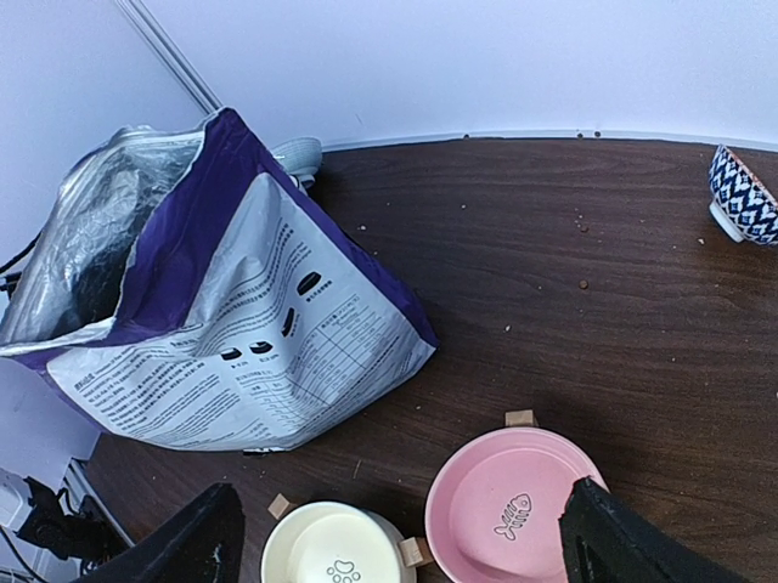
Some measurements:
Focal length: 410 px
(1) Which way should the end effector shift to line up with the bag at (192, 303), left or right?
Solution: Left.
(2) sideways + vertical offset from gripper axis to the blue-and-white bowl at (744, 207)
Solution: Right 30 cm / up 5 cm.
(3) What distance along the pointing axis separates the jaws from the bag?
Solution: 11 cm.
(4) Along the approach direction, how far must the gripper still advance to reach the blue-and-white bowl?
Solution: 21 cm.
